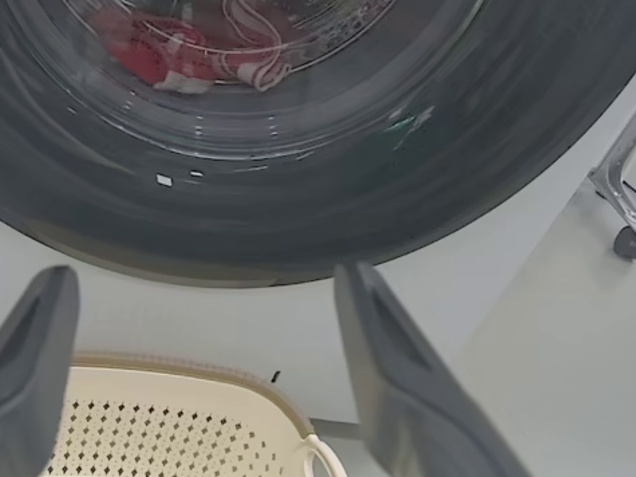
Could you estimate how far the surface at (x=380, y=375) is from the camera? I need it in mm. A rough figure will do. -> ~82 millimeters.
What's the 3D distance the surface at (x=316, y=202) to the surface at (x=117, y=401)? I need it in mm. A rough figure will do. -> ~212 millimeters.
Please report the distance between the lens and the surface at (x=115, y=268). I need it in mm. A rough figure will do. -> ~428 millimeters.
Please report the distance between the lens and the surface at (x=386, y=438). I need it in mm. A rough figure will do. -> ~84 millimeters.
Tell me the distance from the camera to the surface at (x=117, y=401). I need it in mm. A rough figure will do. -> ~478 millimeters.
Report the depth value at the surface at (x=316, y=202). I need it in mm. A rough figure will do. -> ~419 millimeters.
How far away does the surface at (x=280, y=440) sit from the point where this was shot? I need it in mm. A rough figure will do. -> ~498 millimeters.
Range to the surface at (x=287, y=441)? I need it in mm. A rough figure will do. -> ~494 millimeters.
